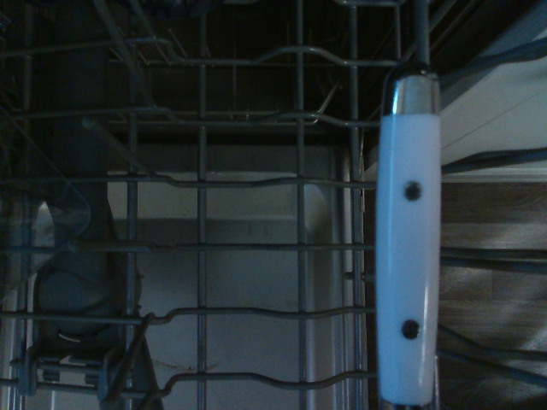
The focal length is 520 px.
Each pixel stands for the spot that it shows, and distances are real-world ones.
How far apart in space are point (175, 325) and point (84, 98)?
0.372 metres

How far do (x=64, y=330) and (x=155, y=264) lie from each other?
333 mm

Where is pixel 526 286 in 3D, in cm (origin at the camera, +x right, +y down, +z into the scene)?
(40.9, 14.1, 84.9)

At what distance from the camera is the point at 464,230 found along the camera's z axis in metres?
0.833

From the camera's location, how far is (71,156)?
0.236 m

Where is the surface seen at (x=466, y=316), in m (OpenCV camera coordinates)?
(0.308, 0.187, 0.840)

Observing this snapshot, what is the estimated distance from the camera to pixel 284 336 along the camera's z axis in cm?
57.1

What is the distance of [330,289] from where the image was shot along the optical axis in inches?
23.15

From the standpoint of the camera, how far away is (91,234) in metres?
0.242

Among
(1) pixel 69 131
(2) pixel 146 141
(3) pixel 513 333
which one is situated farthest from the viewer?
(3) pixel 513 333

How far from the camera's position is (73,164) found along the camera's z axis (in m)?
0.236

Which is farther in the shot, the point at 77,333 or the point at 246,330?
the point at 246,330

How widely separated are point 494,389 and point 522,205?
0.296 metres

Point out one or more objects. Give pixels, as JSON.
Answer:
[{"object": "spoon", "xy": [408, 256]}]

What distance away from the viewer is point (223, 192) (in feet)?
1.900

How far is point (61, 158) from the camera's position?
23.6 centimetres

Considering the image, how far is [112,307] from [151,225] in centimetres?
33.1

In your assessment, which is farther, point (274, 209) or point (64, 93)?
point (274, 209)
